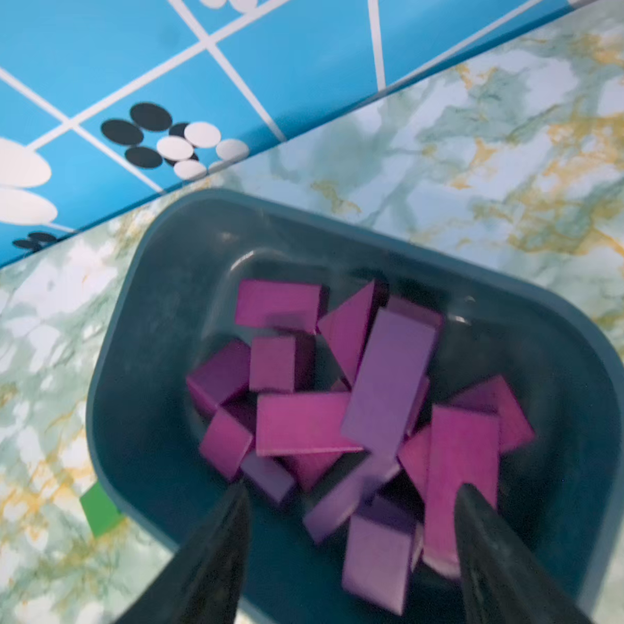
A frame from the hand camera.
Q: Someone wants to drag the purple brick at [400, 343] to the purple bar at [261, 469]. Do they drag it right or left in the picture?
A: left
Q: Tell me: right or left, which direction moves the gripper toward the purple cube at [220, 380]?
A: left
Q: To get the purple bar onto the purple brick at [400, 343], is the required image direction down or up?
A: up
